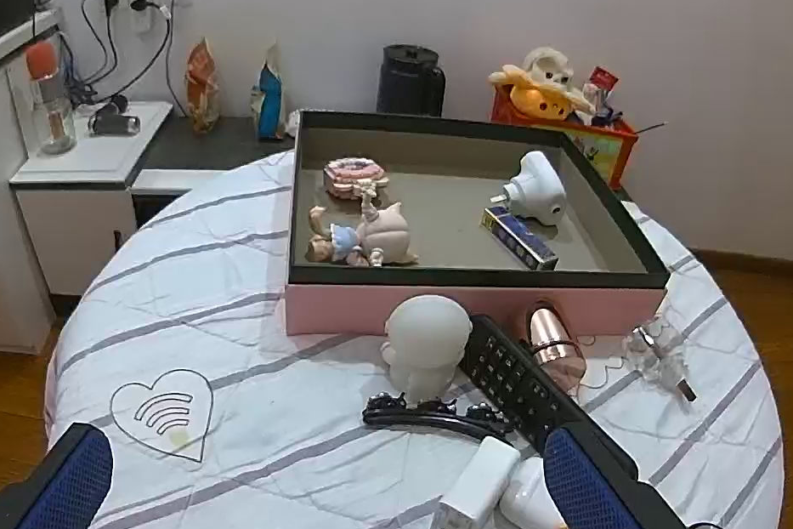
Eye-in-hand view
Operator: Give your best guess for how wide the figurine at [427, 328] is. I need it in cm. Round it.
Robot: Somewhere near 5 cm.
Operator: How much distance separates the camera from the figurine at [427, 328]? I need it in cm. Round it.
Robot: Around 29 cm.
